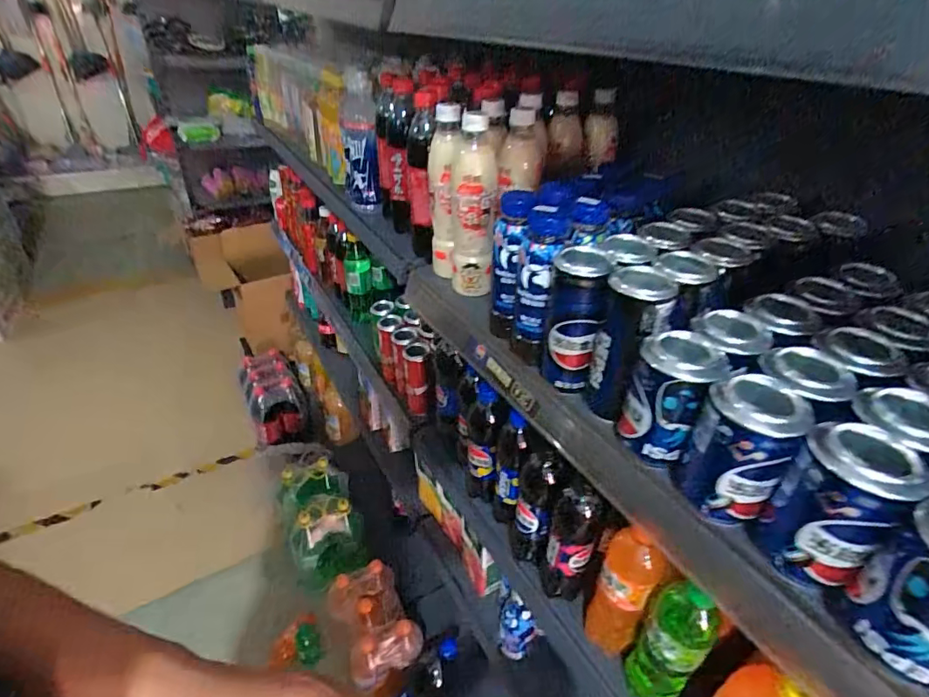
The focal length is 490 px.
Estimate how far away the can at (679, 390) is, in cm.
41.4
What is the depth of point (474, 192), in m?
0.604
